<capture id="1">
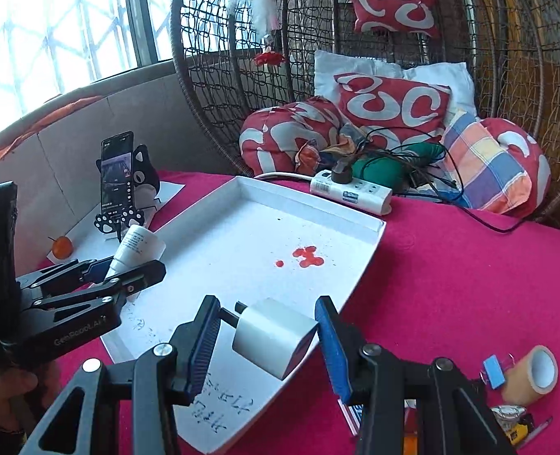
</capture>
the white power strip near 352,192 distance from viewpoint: 0.360 m
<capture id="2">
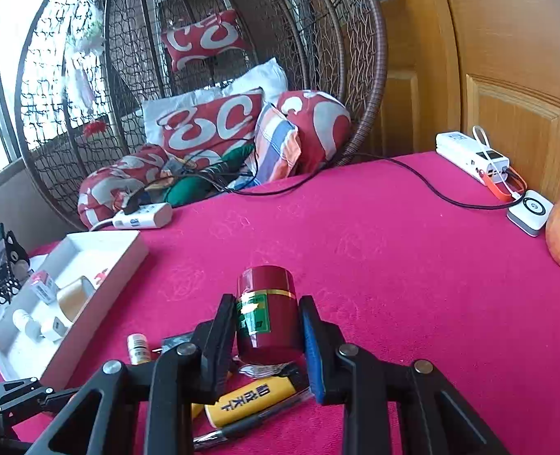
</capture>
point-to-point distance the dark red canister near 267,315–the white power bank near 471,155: 0.411 m
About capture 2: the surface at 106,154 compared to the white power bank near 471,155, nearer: the white power bank near 471,155
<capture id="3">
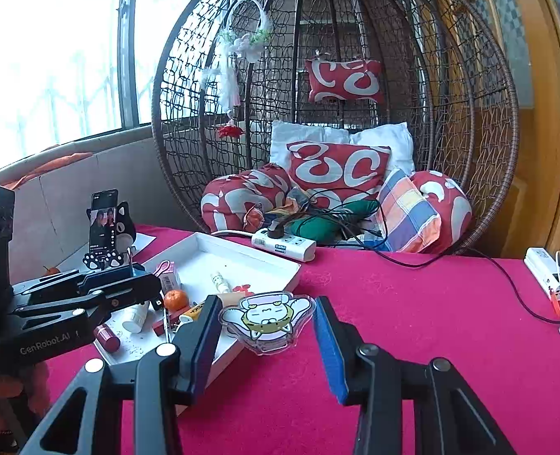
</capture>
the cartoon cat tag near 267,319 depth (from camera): 0.106 m
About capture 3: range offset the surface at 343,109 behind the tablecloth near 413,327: 0.677 m
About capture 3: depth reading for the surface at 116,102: 0.723 m
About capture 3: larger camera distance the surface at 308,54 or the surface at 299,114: the surface at 299,114
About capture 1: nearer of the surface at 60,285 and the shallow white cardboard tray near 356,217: the surface at 60,285
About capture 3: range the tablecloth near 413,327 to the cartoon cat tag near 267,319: 0.300 m
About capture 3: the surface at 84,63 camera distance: 0.563 m
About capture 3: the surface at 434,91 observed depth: 0.716 m
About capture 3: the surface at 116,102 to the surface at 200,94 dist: 0.351 m
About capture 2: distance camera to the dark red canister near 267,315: 0.098 m
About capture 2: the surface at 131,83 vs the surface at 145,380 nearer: the surface at 145,380
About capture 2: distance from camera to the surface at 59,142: 0.527 m
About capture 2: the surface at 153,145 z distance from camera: 0.763 m
